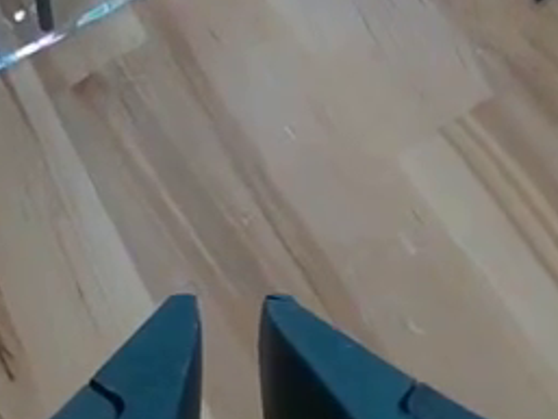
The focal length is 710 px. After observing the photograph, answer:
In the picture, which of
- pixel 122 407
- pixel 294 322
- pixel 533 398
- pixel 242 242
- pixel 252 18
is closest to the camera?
pixel 122 407

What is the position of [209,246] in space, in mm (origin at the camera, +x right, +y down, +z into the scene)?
(-23, 12, 225)

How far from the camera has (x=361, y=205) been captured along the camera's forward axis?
8.86 inches

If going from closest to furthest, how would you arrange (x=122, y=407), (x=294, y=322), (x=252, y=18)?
(x=122, y=407) < (x=294, y=322) < (x=252, y=18)

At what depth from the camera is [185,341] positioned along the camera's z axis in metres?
0.09

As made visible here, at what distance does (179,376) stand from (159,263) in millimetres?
151

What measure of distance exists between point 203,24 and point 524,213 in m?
0.13

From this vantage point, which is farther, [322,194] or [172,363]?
[322,194]

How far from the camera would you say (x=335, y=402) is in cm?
7.4

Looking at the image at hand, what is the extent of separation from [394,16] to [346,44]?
0.063 feet

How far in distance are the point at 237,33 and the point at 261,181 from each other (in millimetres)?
59

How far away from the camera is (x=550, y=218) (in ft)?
0.71

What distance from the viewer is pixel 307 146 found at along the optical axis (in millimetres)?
234

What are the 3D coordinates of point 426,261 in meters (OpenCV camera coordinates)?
(0.042, 0.015, 0.216)

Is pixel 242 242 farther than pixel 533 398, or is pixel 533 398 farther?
pixel 242 242

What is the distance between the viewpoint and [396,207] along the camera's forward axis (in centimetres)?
22.4

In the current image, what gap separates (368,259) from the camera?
218 mm

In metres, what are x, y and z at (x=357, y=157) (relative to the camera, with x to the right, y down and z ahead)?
(0.024, -0.017, 0.231)

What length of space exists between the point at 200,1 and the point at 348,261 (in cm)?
11.4

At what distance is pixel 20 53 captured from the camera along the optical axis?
0.856 ft

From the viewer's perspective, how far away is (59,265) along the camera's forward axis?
227 mm

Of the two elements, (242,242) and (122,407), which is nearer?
(122,407)

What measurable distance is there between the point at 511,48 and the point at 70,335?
0.17 meters
